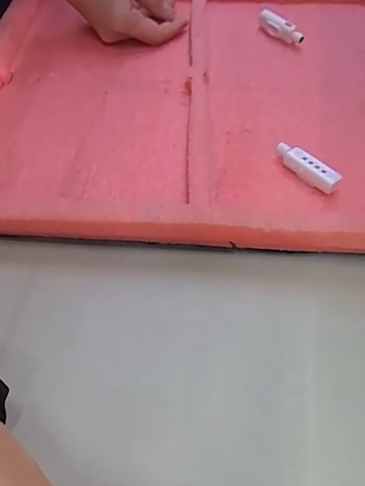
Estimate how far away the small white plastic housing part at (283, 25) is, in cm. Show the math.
Edges: (259, 16), (302, 41)
Real size ≈ 5.3 cm
Size in pixels = √((302 − 259)² + (41 − 16)²) = 50 px
Focal length ≈ 440 px
Distance = focal length × real size / size in pixels = 440 × 5.3 / 50 = 46.6 cm
